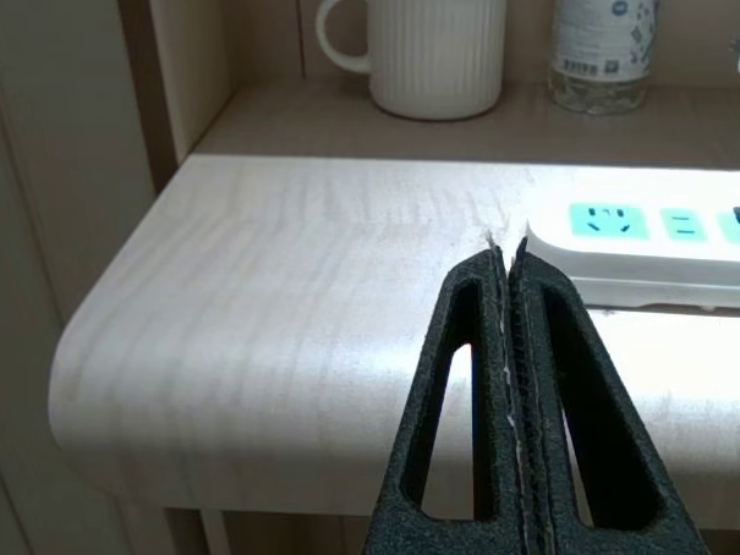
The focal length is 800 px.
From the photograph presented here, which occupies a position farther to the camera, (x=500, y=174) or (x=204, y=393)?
(x=500, y=174)

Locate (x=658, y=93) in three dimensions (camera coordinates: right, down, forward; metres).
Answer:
(0.200, -0.128, 0.540)

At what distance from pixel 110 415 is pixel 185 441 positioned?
0.102 ft

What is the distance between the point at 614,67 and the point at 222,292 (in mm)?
305

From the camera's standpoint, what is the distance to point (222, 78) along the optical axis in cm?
54.8

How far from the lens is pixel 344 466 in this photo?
0.312 meters

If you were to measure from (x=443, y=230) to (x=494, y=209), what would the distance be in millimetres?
33

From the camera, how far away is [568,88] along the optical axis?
1.714ft

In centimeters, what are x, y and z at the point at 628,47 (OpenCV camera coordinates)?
(16.5, -14.7, 49.9)

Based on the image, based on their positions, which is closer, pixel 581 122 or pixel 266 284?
pixel 266 284

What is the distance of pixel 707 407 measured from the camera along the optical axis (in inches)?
11.06

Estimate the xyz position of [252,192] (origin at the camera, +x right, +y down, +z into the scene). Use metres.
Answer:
(-0.059, -0.043, 0.414)

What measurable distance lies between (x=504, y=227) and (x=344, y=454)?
139 millimetres

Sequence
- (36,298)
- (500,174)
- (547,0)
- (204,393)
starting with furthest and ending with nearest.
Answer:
(36,298) → (547,0) → (500,174) → (204,393)

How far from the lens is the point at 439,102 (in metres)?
0.508

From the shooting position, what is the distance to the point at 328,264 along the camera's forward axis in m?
0.361

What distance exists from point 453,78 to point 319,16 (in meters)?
0.100

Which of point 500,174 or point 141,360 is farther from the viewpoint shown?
point 500,174

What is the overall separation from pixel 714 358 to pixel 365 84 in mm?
342

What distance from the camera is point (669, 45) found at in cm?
55.8

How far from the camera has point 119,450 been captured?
0.324 metres

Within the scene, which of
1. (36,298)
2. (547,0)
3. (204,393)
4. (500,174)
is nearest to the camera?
(204,393)

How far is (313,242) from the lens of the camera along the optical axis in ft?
1.234
